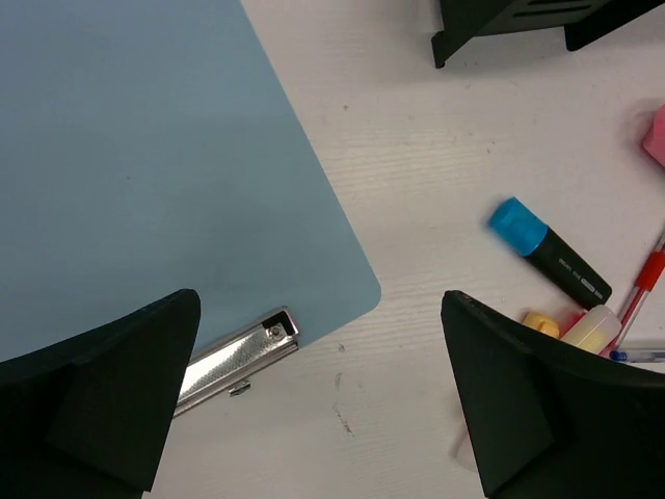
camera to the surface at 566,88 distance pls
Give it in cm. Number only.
27.8
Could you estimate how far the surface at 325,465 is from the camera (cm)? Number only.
26.7
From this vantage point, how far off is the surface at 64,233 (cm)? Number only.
23.2
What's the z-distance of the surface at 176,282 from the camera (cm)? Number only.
24.4
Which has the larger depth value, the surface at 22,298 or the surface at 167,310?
surface at 22,298
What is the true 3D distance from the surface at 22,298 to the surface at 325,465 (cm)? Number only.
21.1
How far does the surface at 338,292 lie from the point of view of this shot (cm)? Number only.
26.1
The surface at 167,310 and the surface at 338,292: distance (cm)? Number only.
14.6
